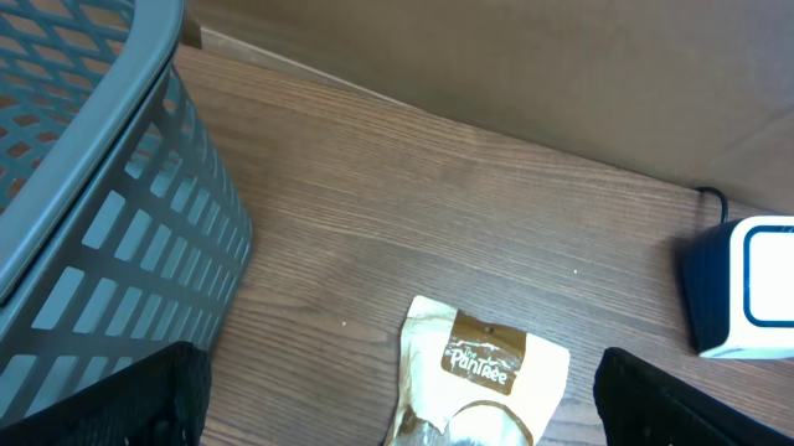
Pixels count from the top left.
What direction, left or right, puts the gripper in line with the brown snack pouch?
Right.
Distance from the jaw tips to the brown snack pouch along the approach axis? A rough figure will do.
192 mm.
